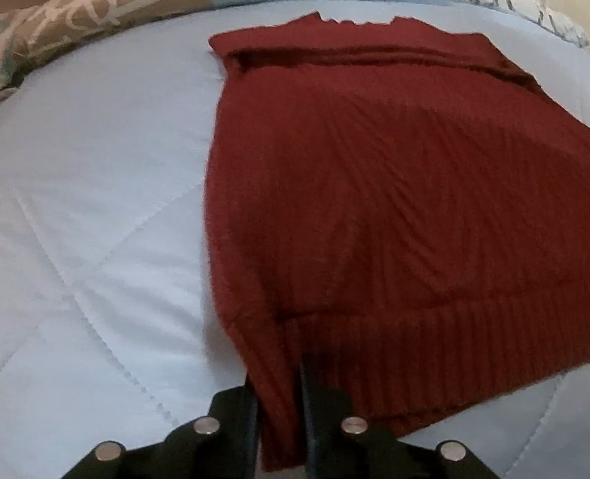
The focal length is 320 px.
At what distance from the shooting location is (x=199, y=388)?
0.129m

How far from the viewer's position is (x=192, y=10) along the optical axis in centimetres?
59.5

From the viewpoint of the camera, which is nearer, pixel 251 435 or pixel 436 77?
pixel 251 435

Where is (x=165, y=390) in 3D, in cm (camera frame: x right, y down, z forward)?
(-5.9, 6.8, 12.8)

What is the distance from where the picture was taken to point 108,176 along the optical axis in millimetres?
224

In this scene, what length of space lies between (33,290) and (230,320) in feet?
0.503

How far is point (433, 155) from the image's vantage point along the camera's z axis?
0.192 m

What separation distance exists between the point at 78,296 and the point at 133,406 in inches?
3.06

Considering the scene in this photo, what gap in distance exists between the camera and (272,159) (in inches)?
7.45

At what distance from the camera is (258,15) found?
1.674ft

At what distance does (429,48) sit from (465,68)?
4.9 centimetres

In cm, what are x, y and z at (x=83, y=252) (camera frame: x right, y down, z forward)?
(-13.6, 0.5, 17.8)

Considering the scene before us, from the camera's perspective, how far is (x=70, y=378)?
0.423 feet

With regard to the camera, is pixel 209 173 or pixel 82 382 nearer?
pixel 82 382

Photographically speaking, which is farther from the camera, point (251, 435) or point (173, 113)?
point (173, 113)

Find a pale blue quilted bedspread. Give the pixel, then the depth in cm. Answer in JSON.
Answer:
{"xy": [56, 270], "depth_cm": 17.0}

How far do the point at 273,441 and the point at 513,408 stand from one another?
11.9 cm

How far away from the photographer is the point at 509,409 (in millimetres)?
115
